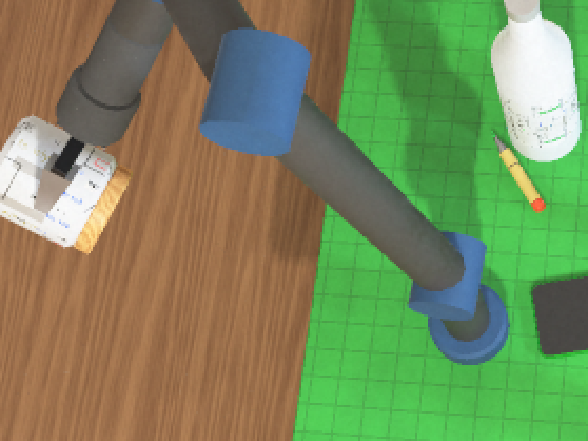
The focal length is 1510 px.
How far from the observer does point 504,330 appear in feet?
4.832

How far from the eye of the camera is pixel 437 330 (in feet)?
4.870

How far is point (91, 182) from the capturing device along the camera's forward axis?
1.265 meters

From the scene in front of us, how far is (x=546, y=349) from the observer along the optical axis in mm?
1481

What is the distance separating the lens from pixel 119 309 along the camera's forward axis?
231.2 cm

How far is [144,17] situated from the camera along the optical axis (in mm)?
1131

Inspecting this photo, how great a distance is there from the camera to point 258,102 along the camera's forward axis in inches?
38.06
